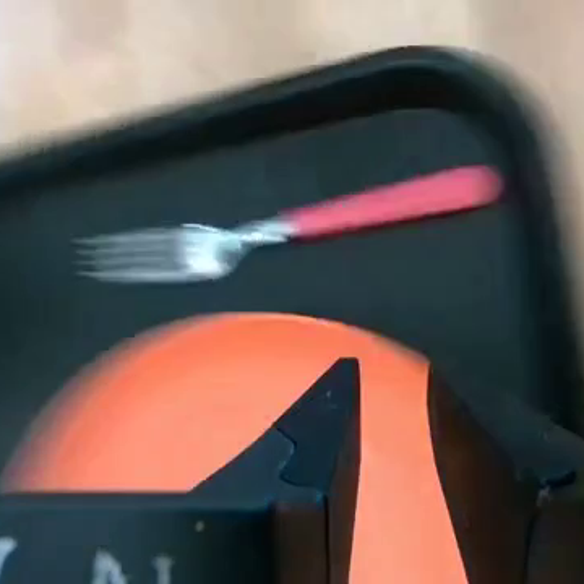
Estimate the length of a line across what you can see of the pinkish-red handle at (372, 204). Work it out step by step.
Real span: about 10.2 cm
Endpoints: (288, 220), (500, 181)
Span in pixels = sqrt((500 - 288)^2 + (220 - 181)^2) = 216 px
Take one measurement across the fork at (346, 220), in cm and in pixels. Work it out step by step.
Real span: about 22.2 cm
Endpoints: (79, 271), (499, 192)
Span in pixels = sqrt((499 - 79)^2 + (271 - 192)^2) = 427 px
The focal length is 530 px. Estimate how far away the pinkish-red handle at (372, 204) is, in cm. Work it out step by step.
Distance from the camera = focal length * real span / span in pixels = 530 * 10.2 / 216 = 25.0 cm
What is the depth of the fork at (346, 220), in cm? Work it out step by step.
Distance from the camera = focal length * real span / span in pixels = 530 * 22.2 / 427 = 27.6 cm
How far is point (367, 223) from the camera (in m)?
0.250
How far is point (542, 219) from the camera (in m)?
0.234
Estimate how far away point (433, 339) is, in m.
0.239
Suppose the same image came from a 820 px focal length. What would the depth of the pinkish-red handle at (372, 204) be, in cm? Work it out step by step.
Distance from the camera = focal length * real span / span in pixels = 820 * 10.2 / 216 = 38.7 cm
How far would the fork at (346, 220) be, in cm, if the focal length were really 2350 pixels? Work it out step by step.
Distance from the camera = focal length * real span / span in pixels = 2350 * 22.2 / 427 = 122.2 cm
